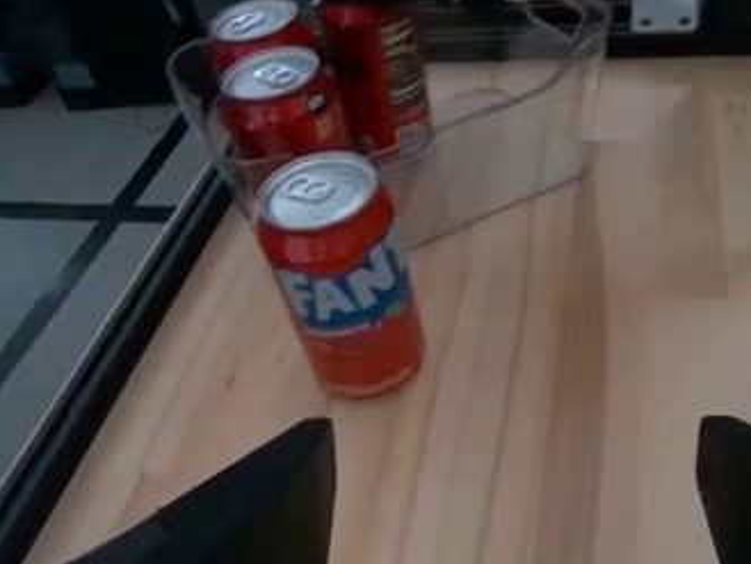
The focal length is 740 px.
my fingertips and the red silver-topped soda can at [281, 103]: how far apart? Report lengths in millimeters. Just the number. 326
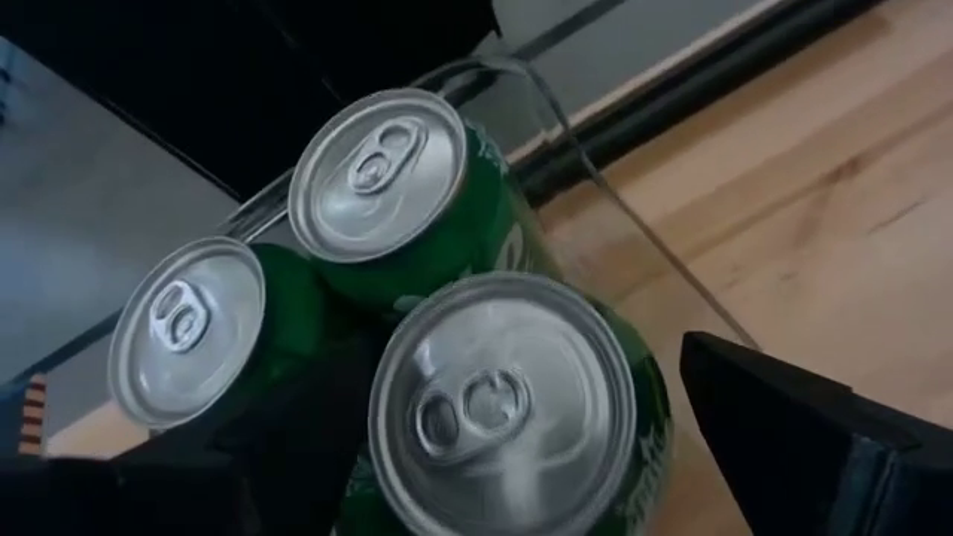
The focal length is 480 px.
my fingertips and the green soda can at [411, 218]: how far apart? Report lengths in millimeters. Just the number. 43
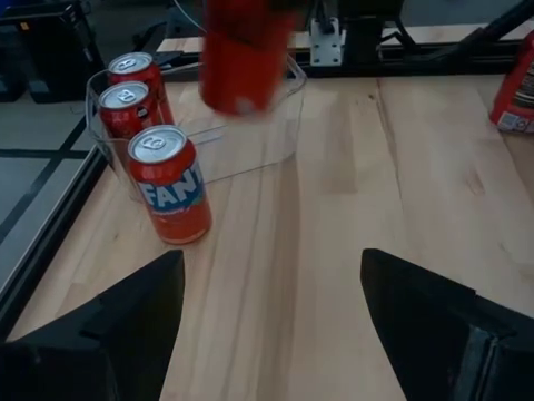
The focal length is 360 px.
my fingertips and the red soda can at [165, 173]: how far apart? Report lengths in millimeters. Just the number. 229
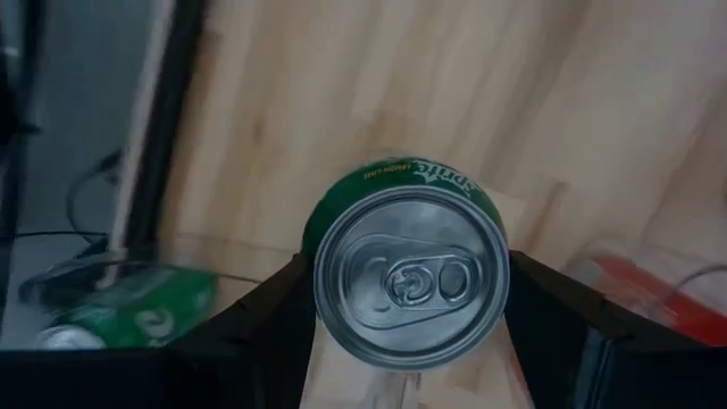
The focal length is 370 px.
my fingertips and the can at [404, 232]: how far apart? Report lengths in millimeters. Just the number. 16
